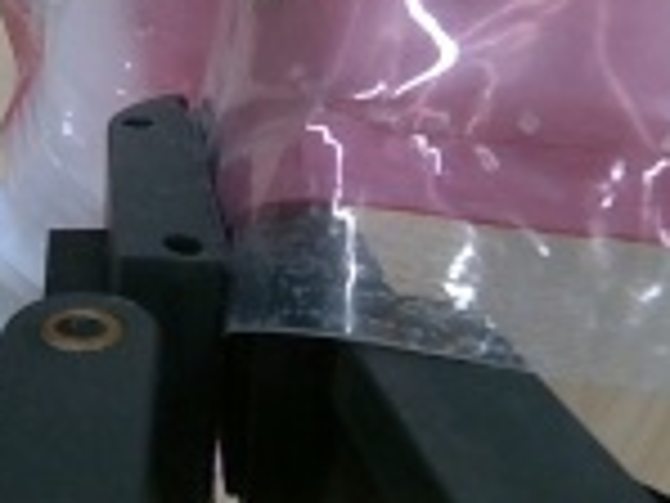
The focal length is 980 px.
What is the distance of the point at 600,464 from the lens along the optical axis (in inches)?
2.71

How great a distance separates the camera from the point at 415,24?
85 millimetres

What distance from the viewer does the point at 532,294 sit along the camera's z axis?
8.3cm

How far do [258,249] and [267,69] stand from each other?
0.061 feet

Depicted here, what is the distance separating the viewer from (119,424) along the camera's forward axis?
0.065 metres

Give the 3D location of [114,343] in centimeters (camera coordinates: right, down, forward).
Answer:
(-1.7, 0.7, 7.3)

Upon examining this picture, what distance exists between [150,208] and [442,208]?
2.7 cm

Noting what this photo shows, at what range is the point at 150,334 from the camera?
0.074 m

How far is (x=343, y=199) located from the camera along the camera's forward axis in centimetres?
8.3

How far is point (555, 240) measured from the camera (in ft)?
0.274

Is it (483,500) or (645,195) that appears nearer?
(483,500)

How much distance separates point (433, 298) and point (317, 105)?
0.064ft

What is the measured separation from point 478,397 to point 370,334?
1.0 centimetres

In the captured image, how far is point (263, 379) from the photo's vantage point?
8.3cm

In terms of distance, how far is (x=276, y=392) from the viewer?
0.083 meters

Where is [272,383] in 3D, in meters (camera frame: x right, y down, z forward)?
(-0.006, 0.011, 0.083)

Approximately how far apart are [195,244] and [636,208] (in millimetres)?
36

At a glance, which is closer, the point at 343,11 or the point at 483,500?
the point at 483,500

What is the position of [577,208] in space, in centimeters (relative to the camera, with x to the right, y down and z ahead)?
(1.9, -0.4, 8.4)
